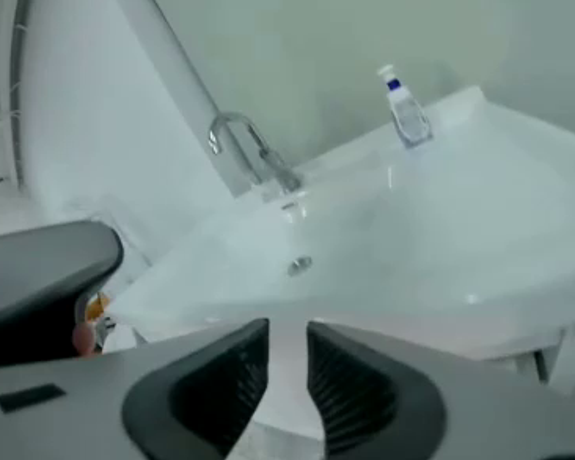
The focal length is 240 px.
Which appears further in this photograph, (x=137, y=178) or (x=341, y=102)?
(x=137, y=178)

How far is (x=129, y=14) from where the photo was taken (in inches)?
23.18

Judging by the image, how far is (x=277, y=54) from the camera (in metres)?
0.641

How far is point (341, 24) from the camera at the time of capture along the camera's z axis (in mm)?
525

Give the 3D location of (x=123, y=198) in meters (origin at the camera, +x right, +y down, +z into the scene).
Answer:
(-0.952, -0.167, 1.216)

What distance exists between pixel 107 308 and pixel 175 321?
0.457m

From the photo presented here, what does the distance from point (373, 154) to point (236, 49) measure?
0.605 meters

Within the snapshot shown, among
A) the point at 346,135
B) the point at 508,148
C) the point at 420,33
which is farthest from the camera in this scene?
the point at 346,135

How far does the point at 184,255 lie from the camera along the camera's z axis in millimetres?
718

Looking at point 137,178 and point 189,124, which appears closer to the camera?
point 189,124

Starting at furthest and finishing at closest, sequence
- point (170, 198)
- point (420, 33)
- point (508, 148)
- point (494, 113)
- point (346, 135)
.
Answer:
1. point (170, 198)
2. point (346, 135)
3. point (420, 33)
4. point (494, 113)
5. point (508, 148)

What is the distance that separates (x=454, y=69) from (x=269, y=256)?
74.7cm

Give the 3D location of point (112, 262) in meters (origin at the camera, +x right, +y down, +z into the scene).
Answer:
(-0.087, 0.018, 0.104)

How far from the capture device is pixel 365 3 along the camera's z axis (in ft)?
1.539

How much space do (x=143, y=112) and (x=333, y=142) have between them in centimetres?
75.2

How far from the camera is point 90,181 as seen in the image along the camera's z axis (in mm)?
1318

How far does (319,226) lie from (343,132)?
0.344m

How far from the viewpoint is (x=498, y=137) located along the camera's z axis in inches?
10.05

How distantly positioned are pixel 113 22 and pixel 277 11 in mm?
677

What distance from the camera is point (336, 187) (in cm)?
54.1

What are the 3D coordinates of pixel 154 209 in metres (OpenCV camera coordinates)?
(-0.676, -0.096, 1.119)

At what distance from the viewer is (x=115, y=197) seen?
4.109ft

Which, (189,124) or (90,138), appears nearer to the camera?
(189,124)
